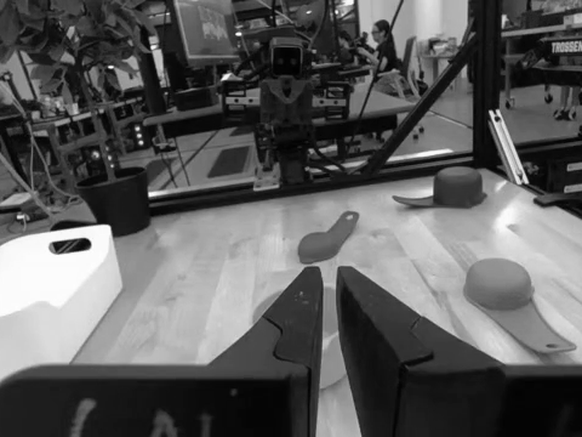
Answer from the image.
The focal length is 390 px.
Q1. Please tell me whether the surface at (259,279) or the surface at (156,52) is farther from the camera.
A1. surface at (156,52)

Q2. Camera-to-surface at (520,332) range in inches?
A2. 12.5

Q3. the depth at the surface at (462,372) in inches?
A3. 1.7

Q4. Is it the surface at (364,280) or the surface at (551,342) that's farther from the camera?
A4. surface at (551,342)

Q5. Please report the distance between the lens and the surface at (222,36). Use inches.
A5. 49.8

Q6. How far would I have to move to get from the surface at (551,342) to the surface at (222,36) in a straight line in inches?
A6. 49.5

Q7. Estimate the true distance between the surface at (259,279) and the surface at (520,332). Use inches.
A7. 11.0

